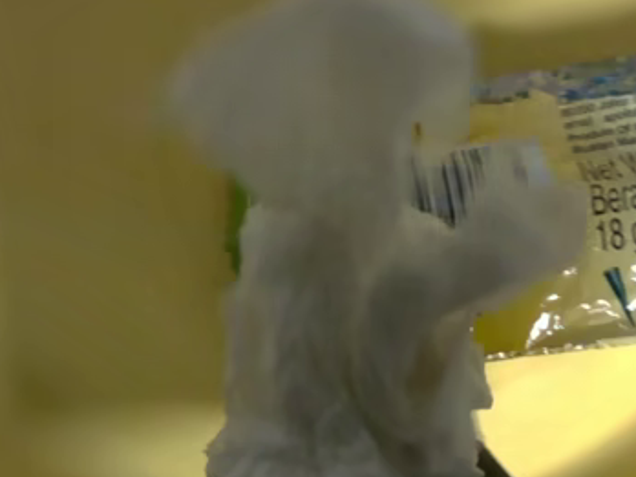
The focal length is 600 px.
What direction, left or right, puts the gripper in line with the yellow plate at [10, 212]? Left.
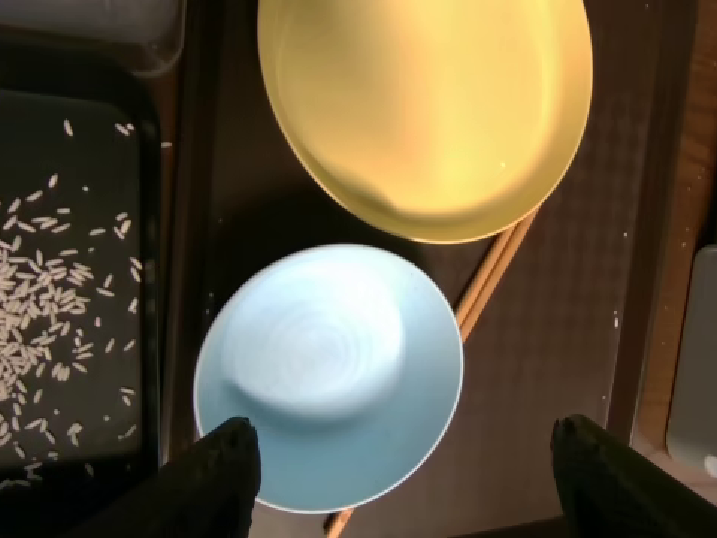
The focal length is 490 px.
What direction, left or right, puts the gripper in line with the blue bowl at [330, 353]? Left.
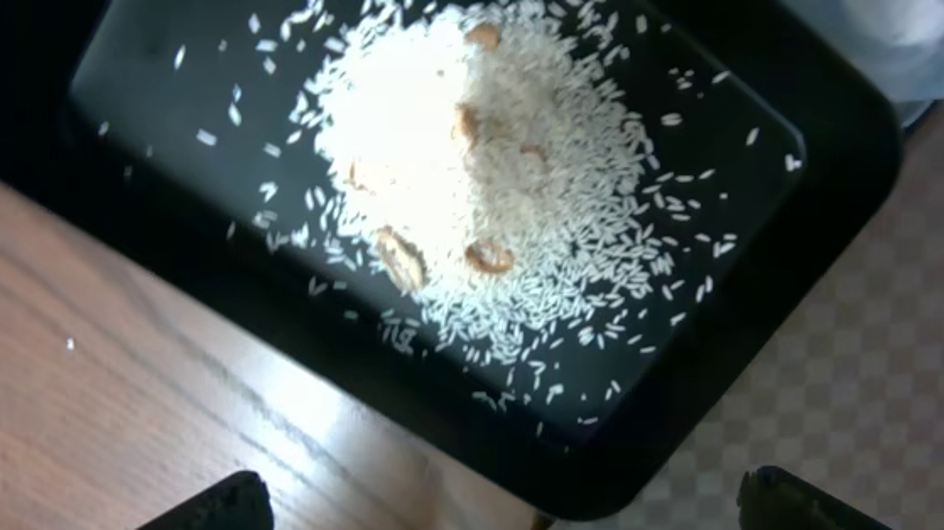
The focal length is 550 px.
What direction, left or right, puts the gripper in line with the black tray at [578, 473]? Right.
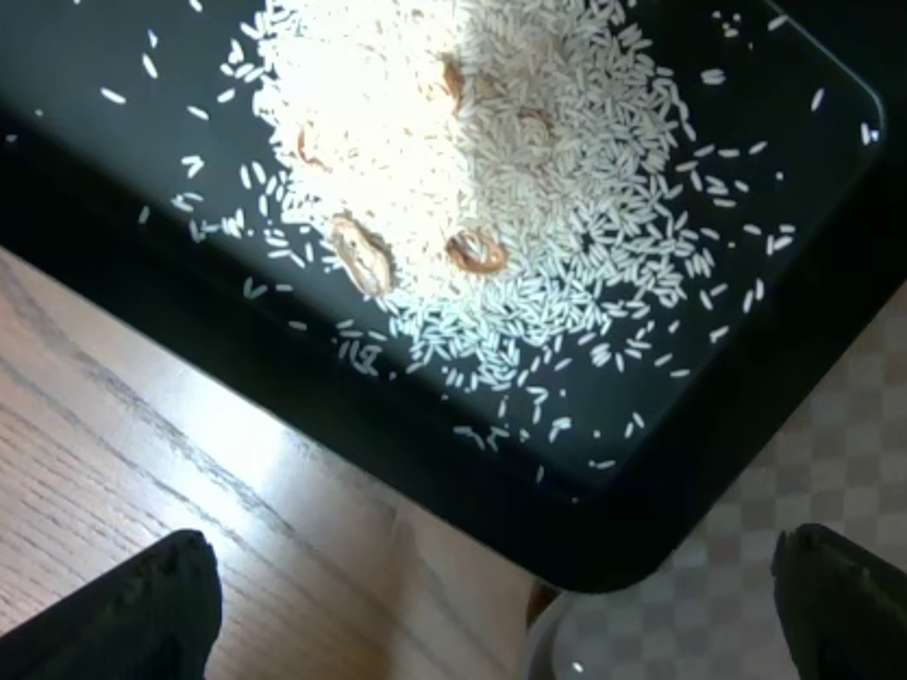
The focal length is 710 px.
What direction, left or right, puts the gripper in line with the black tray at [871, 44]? Right.
